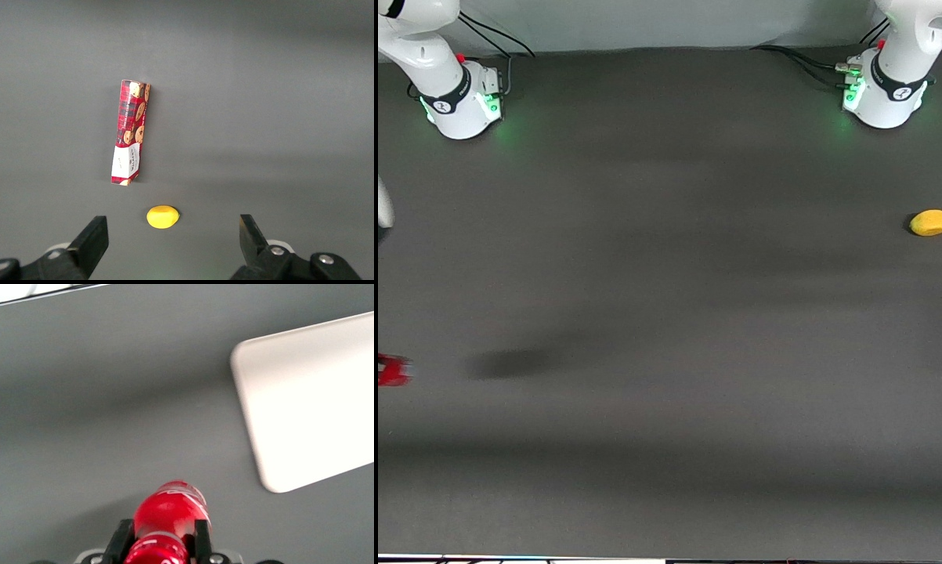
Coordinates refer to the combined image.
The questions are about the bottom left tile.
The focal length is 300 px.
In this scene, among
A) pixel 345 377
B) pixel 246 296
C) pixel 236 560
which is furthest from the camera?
pixel 345 377

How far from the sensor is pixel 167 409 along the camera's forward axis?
1.582 feet

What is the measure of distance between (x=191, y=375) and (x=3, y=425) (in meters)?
0.295

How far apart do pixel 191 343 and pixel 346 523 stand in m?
0.426

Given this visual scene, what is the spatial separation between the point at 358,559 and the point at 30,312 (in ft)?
2.293

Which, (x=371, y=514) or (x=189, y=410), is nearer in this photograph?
(x=189, y=410)

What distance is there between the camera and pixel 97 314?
1.516 feet

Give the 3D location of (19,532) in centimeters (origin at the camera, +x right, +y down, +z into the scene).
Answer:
(-24.8, 16.1, 42.9)

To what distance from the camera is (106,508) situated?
1.498 ft

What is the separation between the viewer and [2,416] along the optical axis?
429mm

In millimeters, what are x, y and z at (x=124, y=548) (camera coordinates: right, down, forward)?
(-27, 53, 124)

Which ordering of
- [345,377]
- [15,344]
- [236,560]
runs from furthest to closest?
[345,377], [15,344], [236,560]

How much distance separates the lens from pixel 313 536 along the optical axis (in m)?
0.530

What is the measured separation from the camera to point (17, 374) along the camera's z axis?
1.427ft

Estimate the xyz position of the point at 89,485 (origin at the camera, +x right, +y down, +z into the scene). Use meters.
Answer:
(-0.150, 0.094, 0.452)

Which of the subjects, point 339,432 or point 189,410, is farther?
point 339,432

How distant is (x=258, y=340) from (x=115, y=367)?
245 mm

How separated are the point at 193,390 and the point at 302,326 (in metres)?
0.231

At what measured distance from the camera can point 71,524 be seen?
445mm

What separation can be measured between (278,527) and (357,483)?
17.4cm

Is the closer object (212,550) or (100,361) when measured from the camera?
(212,550)

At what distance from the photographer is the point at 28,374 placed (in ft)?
1.438

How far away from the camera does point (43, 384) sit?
44.2cm
